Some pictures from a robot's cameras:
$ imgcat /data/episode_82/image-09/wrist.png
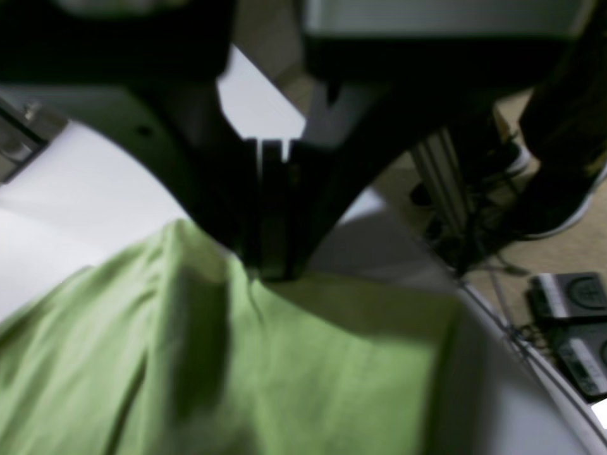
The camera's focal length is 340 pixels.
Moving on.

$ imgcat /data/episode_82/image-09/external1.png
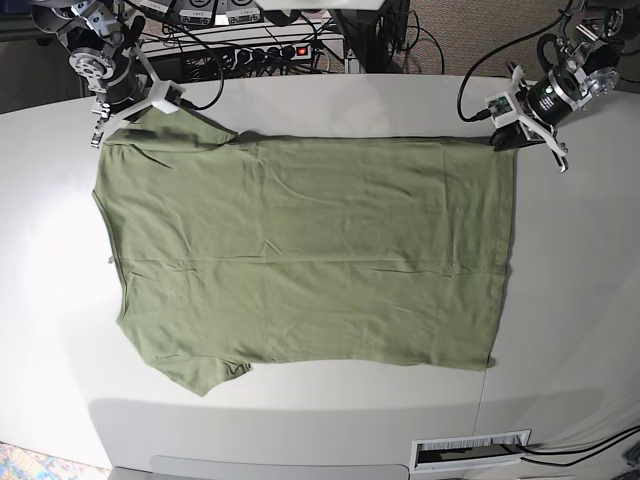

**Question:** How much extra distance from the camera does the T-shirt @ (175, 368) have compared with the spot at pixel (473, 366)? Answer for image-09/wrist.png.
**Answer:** approximately 2.4 cm

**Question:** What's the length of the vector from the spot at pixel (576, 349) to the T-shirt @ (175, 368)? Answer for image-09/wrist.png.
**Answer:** approximately 75.4 cm

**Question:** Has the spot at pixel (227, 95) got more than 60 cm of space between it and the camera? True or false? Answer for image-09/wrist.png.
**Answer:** false

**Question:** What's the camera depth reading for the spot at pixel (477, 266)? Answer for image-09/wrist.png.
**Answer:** approximately 83.0 cm

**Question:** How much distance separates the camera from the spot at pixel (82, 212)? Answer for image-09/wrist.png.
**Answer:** approximately 28.9 cm

